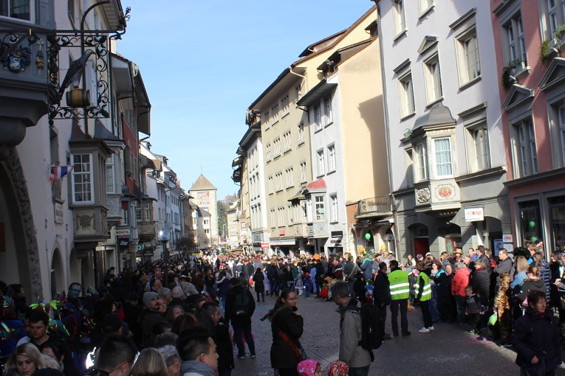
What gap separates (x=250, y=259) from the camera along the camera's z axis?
47.9 m

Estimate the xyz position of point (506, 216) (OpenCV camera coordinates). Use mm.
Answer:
(7369, 938, 21600)

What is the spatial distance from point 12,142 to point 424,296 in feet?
31.6

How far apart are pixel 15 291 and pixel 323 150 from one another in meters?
31.0

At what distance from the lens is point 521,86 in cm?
1964

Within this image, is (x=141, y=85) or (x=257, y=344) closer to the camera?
(x=257, y=344)

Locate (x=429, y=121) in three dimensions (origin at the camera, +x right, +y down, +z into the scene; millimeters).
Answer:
(5570, -2534, 25012)

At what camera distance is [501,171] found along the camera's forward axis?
2158cm

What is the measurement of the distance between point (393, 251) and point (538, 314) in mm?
25359

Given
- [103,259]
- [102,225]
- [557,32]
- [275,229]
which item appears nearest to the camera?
[557,32]

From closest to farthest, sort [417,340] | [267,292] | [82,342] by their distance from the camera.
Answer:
[82,342]
[417,340]
[267,292]

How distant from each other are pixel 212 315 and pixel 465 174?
54.6 ft

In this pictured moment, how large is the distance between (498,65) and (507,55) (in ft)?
1.68

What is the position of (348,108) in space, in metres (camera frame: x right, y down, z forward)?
(3.81, -4.58, 38.02)

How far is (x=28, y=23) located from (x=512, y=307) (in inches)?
387

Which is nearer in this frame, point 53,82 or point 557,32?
point 53,82

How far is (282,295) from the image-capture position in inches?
343

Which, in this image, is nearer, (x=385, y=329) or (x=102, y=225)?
(x=385, y=329)

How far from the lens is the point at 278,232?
5533 cm

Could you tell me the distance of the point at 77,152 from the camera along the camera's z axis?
2068cm

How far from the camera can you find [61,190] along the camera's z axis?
18224mm

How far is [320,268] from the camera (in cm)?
3045

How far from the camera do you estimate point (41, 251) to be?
47.6 feet
